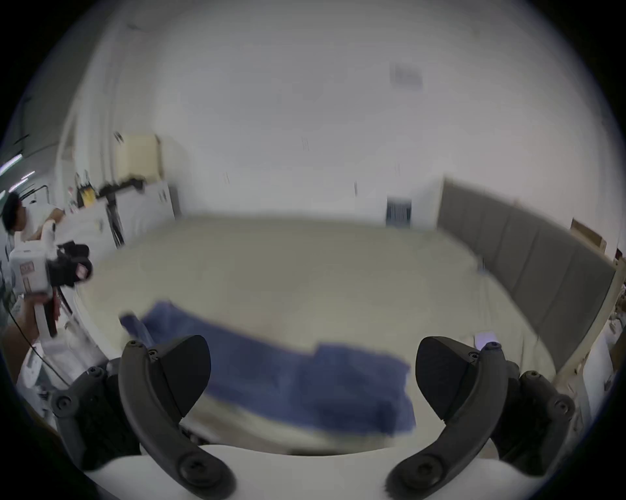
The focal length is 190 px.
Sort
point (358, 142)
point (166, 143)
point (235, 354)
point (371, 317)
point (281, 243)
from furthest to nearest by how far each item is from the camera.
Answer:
1. point (166, 143)
2. point (358, 142)
3. point (281, 243)
4. point (371, 317)
5. point (235, 354)

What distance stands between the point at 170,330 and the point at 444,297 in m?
0.782

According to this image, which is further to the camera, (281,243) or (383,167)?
(383,167)

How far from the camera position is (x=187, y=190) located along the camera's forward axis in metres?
1.405

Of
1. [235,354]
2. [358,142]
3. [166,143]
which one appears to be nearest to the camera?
[235,354]

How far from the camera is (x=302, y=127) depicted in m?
1.049

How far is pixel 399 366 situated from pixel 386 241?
64.8 centimetres

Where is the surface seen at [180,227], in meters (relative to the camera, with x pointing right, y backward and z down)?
(-0.975, -1.132, -0.167)

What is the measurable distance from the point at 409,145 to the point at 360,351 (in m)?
1.205

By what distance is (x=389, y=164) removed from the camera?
105.2 cm

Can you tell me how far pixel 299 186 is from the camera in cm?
122.6

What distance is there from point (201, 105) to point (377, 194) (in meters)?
1.592

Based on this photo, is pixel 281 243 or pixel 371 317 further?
pixel 281 243

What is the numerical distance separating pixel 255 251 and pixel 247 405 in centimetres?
62.1

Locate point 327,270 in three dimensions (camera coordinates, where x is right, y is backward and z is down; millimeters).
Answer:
(51, -635, 70)

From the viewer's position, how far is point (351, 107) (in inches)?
36.73

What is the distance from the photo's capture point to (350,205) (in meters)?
1.220

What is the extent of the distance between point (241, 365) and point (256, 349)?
2.00 inches

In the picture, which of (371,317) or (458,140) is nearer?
(371,317)

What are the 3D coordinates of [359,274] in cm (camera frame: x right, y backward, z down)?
(15.5, -60.7, 8.3)

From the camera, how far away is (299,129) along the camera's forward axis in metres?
1.057

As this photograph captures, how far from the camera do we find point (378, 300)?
490mm

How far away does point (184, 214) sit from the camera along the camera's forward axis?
151.8 cm
